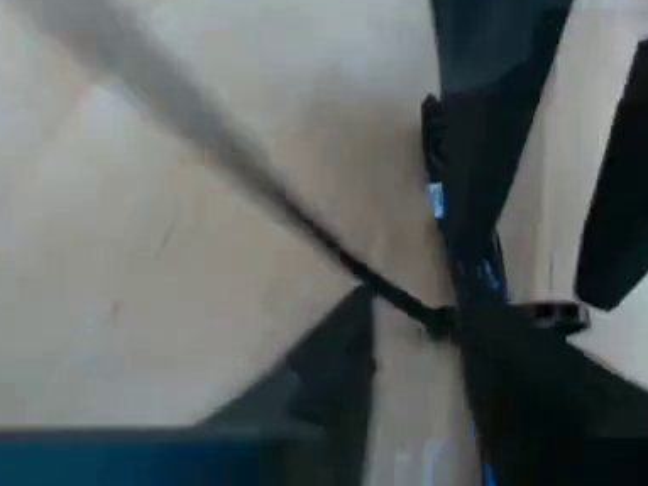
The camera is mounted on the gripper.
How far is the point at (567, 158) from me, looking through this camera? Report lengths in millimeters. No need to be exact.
about 182 mm
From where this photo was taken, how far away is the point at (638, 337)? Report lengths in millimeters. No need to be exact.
about 158 mm
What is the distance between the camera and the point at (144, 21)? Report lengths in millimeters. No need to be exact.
about 131 mm
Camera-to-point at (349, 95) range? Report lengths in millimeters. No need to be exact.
about 150 mm
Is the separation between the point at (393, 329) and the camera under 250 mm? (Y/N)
Y
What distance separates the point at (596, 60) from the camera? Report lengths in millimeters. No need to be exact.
about 220 mm
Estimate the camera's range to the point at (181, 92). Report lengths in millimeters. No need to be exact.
about 127 mm
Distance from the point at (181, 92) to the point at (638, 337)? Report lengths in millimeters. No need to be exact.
about 146 mm
